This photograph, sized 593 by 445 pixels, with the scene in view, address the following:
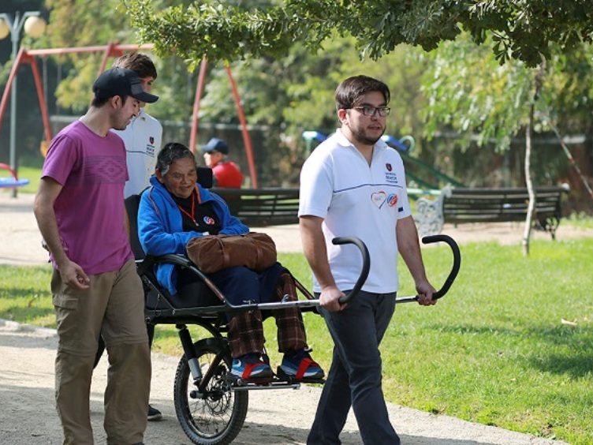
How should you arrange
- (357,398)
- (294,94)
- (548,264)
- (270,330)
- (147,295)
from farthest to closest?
(294,94) > (548,264) > (270,330) > (147,295) > (357,398)

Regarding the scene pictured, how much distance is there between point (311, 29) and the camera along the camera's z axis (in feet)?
55.8

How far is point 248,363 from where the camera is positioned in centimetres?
1192

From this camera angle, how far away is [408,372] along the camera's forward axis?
643 inches

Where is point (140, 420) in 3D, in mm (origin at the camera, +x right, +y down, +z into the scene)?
(-732, 932, 11319)

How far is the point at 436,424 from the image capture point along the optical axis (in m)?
13.9

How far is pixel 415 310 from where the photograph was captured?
21.8 metres

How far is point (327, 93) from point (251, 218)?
29627mm

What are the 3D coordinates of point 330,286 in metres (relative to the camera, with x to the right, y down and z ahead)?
(0.15, 0.28, 10.45)

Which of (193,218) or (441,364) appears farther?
(441,364)

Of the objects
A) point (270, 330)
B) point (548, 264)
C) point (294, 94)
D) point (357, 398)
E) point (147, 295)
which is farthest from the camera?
point (294, 94)

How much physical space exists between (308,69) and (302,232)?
5891 centimetres

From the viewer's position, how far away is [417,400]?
15041 millimetres

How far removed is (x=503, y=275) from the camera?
26.8m

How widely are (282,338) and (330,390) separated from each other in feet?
3.04

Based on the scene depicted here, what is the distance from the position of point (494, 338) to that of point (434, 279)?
25.0ft

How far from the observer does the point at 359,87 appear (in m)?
10.8

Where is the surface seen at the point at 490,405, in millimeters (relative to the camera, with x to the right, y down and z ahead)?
(1161, 1095, 14448)

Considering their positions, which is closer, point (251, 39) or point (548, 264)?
point (251, 39)

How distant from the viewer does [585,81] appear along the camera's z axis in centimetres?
4214

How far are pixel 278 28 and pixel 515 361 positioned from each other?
2.92 metres

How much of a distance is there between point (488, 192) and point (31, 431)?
24656mm

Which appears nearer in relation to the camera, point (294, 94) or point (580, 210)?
point (580, 210)
